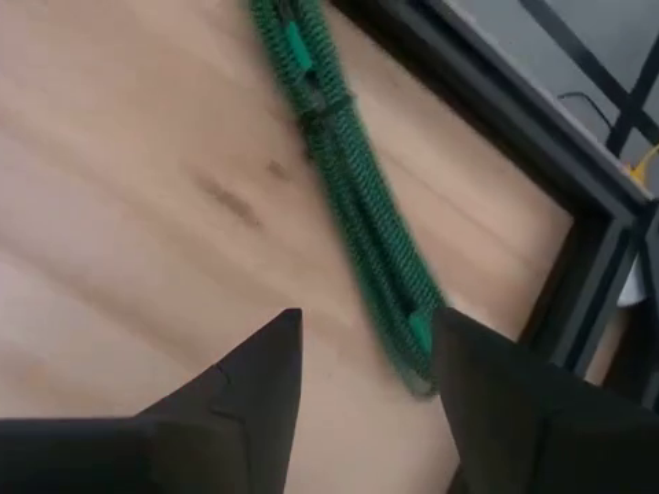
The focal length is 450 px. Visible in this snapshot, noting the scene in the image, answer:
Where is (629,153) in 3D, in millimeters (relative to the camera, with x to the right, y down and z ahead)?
(1017, -319, 1498)

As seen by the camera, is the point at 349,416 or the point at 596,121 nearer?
the point at 349,416

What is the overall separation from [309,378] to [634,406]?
0.114 meters

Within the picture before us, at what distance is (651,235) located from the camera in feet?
0.642

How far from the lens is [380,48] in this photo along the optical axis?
17.3cm

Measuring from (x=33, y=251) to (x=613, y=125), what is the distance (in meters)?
1.740

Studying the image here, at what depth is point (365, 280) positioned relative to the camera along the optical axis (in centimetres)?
16.6

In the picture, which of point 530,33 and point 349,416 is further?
point 530,33

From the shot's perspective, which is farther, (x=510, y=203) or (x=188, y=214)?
(x=510, y=203)

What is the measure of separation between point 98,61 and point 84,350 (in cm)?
9.1

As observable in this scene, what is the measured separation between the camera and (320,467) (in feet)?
0.528

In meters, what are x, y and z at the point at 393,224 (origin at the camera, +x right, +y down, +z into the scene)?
(0.023, -0.008, 0.164)

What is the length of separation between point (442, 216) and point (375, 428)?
0.287 feet

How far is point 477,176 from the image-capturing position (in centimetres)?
18.7

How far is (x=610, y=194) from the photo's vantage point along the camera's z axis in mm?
196

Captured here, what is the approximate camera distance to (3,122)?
0.429 ft

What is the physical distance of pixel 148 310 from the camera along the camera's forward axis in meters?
0.143
